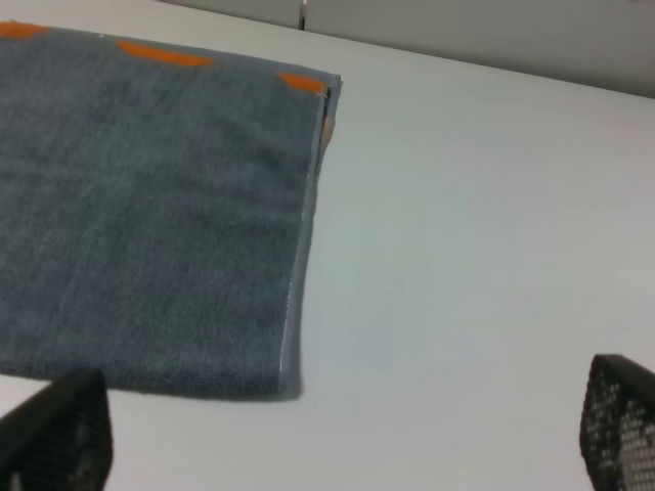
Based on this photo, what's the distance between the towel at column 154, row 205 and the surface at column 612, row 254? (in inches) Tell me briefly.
roughly 14.3 inches
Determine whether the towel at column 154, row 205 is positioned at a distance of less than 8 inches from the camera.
No
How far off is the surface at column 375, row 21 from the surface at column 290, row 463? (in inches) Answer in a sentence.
That's roughly 18.0 inches.
